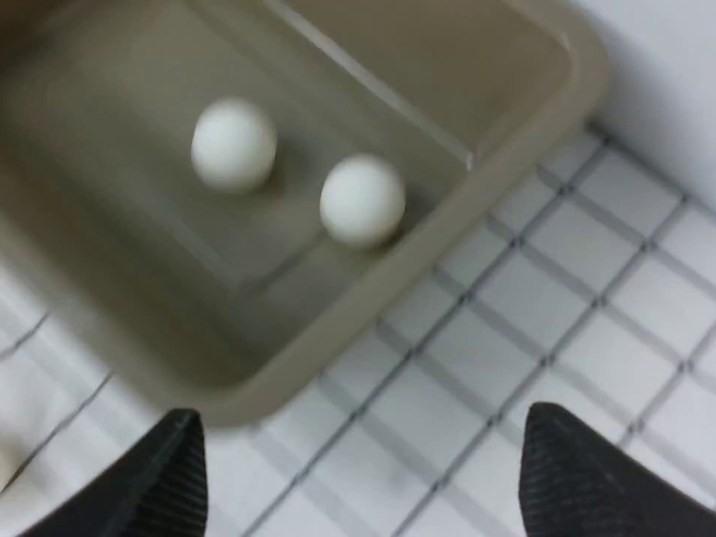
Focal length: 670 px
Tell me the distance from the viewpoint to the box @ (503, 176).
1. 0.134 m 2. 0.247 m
2
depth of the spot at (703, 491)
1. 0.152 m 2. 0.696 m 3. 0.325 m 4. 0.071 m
3
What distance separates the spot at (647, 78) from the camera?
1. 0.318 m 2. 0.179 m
1
